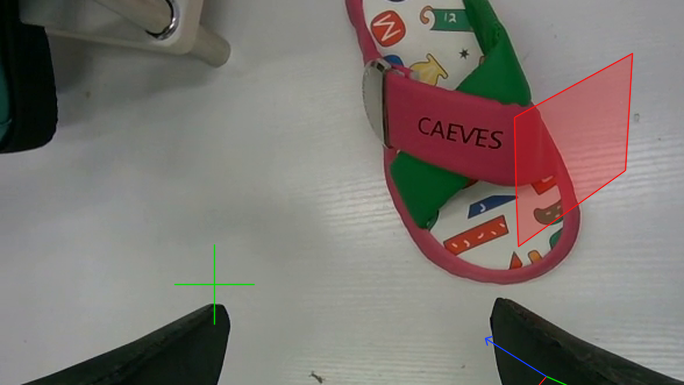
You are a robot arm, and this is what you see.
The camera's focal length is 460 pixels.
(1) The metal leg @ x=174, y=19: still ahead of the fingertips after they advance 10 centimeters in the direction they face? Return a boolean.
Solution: True
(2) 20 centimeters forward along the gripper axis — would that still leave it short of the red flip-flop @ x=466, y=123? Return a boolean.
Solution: False
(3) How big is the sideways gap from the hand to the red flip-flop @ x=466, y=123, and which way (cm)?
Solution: Right: 5.3 centimeters
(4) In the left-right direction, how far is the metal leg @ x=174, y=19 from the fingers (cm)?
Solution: Left: 13.1 centimeters
